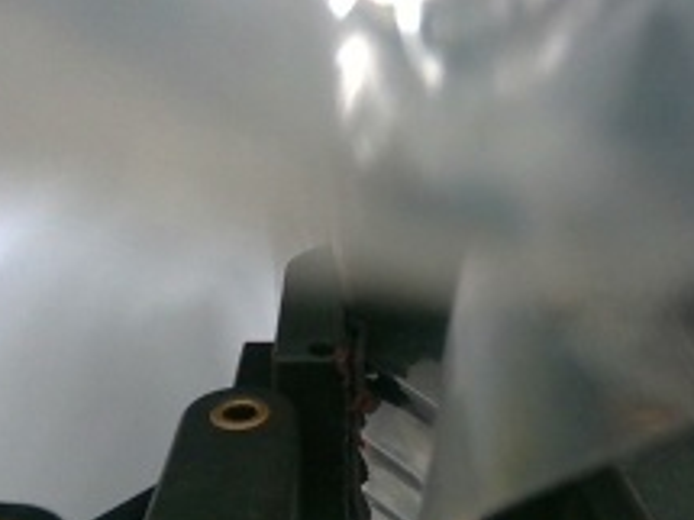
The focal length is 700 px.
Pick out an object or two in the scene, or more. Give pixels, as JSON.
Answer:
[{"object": "clear film", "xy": [550, 266]}]

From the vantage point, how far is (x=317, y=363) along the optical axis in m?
0.077

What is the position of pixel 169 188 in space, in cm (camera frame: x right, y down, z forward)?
(-7.7, -3.1, 30.4)

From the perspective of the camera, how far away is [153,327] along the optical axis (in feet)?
0.963

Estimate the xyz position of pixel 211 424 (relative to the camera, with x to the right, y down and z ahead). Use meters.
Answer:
(-0.014, 0.017, 0.070)

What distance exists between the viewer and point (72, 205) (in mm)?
307

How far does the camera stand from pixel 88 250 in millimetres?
300

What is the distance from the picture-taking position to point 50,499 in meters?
0.238

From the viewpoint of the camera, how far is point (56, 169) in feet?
1.016

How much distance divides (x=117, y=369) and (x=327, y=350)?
8.95 inches

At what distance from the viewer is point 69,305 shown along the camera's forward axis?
0.295m

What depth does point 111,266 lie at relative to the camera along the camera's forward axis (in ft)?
0.979
